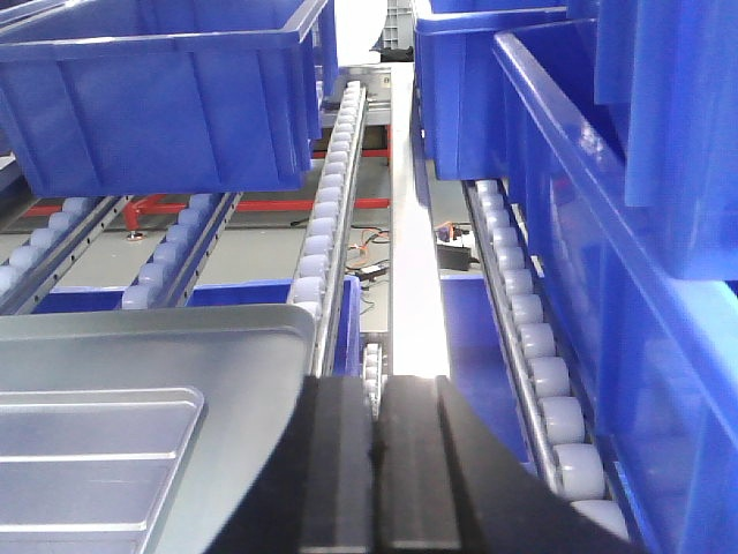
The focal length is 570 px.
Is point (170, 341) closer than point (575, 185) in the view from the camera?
No

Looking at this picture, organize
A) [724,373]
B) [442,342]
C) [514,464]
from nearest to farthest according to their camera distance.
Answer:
1. [514,464]
2. [724,373]
3. [442,342]

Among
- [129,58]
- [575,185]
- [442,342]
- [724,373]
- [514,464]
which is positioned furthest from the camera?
[129,58]

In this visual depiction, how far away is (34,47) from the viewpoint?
57.6 cm

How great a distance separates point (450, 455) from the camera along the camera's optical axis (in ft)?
0.282

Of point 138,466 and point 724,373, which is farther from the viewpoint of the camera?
point 138,466

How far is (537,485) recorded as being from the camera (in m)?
0.076

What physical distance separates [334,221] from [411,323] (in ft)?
0.711

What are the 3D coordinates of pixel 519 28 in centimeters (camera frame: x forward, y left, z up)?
(56.2, -14.8, 22.6)

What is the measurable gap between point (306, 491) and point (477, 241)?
54.2 centimetres

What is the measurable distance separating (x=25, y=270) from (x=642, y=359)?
586mm

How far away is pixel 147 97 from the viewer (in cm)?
57.3

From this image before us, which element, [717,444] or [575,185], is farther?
[575,185]

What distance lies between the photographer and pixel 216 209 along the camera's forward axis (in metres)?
0.692

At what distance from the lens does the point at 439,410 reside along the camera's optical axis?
0.325ft

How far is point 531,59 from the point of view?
45.6 centimetres

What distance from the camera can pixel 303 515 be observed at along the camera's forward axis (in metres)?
0.072

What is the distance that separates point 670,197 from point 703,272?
31 mm

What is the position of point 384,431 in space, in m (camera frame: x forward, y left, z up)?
(0.094, -0.003, -0.028)

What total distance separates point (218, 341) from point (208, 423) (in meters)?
0.075

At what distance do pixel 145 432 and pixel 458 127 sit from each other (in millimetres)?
412

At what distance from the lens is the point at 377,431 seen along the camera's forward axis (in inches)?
3.74

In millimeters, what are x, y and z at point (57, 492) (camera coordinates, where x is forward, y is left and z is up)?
(311, 169, -127)
